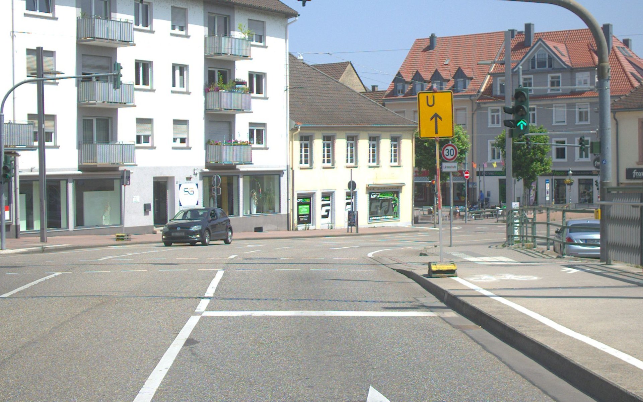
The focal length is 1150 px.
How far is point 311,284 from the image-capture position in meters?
18.1

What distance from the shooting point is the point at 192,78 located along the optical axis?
5895 cm

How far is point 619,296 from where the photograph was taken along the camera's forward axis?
1430 cm

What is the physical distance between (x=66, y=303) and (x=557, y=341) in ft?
25.0

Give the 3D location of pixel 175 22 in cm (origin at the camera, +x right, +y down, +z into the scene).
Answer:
(-714, -862, 5713)

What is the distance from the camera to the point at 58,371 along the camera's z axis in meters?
9.47

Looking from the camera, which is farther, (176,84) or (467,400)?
(176,84)

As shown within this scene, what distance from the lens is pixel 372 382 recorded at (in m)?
9.04

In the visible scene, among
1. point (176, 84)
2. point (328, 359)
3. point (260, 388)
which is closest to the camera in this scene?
point (260, 388)

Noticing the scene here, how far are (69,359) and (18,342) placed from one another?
1376 mm

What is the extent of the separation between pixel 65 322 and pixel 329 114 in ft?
186

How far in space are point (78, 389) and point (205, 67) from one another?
5126 cm

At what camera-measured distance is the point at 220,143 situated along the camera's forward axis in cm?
5998

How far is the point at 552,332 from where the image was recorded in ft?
36.8

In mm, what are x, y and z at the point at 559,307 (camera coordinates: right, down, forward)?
(2778, 1271, 13281)

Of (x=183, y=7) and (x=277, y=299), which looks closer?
(x=277, y=299)

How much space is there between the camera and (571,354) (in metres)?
9.72

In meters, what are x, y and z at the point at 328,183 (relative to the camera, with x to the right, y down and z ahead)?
(0.52, -0.77, 68.48)

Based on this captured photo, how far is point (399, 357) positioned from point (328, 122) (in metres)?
57.6

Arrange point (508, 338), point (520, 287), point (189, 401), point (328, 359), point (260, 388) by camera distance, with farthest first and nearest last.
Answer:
1. point (520, 287)
2. point (508, 338)
3. point (328, 359)
4. point (260, 388)
5. point (189, 401)

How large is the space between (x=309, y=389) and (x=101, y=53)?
151 ft

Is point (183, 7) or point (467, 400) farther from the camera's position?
point (183, 7)

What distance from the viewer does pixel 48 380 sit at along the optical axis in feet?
29.6
